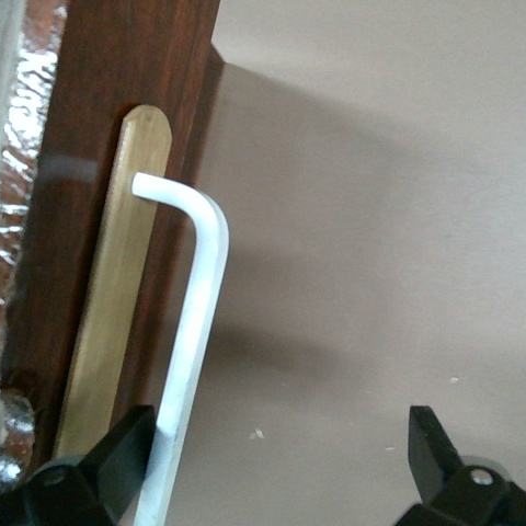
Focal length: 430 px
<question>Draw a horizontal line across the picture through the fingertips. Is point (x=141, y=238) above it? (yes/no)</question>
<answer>Yes</answer>
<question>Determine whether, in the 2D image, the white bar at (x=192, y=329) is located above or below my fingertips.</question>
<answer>Above</answer>
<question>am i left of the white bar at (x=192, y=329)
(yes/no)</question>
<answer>No</answer>
